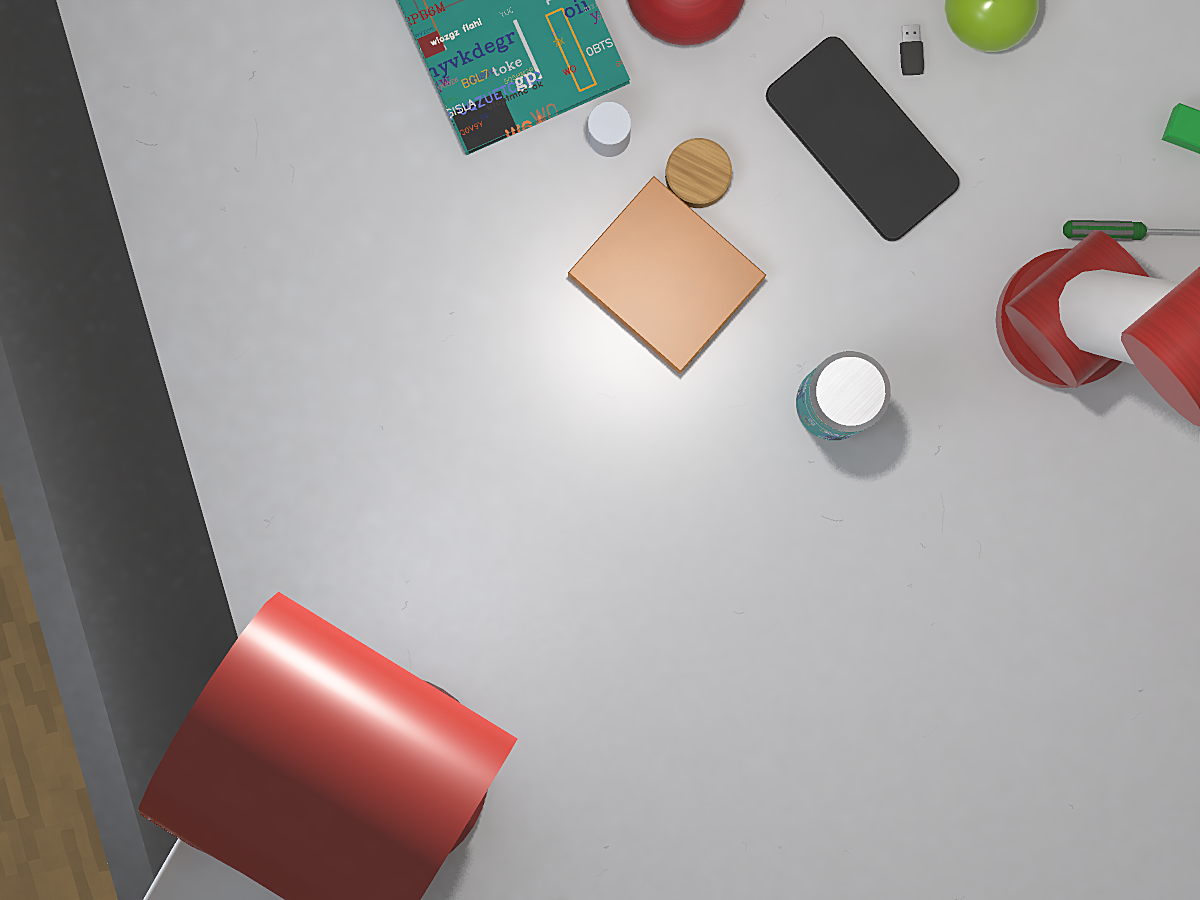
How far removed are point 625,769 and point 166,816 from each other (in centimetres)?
87.9

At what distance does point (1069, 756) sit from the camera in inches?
75.13

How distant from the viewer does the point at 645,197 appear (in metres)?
1.896

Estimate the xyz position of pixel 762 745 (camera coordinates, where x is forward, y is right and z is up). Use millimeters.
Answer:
(1909, 113, -206)

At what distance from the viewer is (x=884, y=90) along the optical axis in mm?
1920

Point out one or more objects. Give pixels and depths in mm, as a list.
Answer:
- can (843, 396): 1784 mm
- cylinder (609, 129): 1867 mm

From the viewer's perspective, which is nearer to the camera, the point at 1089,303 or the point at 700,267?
the point at 1089,303

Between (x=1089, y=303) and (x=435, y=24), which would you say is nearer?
(x=1089, y=303)

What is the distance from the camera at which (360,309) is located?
192.1 cm

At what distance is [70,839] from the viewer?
2.620 meters

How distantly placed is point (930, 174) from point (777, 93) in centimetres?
12.1

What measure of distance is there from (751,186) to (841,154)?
0.067 m

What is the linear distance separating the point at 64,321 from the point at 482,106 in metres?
0.437

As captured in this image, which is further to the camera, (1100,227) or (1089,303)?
(1100,227)

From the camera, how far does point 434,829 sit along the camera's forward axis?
1030mm

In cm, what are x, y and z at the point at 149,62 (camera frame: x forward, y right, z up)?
(192.8, -31.7, 27.2)

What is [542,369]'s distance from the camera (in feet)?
6.297

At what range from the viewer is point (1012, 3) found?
73.67 inches
